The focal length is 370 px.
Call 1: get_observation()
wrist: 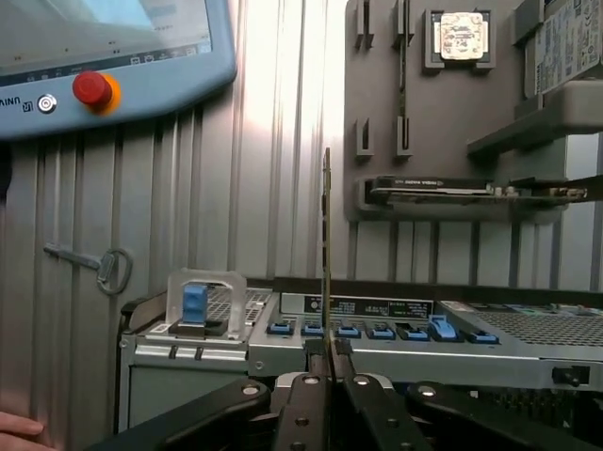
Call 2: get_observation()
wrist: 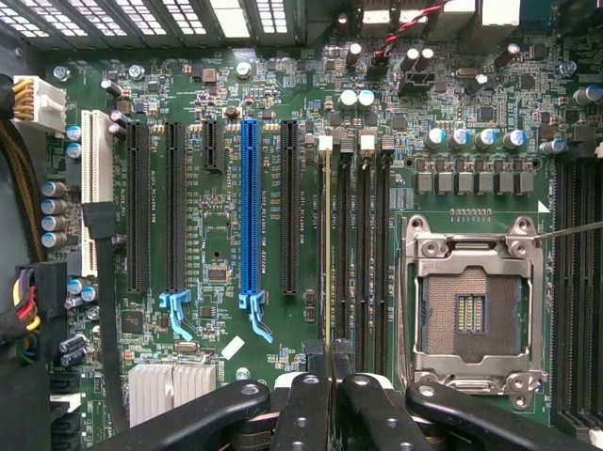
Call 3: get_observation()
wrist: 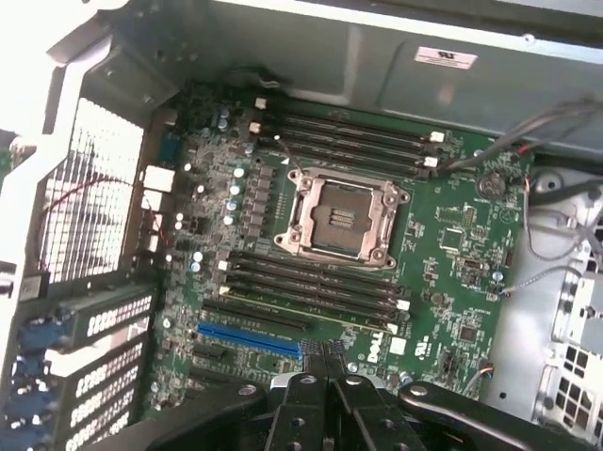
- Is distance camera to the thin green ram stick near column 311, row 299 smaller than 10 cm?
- No
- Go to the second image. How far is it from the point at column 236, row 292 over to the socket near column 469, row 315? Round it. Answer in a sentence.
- My estimate is 12 cm.
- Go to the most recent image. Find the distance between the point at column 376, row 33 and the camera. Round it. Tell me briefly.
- Approximately 19 cm.
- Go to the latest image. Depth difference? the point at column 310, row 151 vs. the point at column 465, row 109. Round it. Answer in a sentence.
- My estimate is 4 cm.
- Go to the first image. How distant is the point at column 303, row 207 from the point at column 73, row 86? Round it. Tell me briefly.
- Somewhere around 22 cm.
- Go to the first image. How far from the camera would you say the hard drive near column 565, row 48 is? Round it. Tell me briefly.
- 29 cm.
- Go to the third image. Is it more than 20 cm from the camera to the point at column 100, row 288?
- Yes
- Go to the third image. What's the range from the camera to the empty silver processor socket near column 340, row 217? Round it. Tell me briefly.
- 31 cm, roughly.
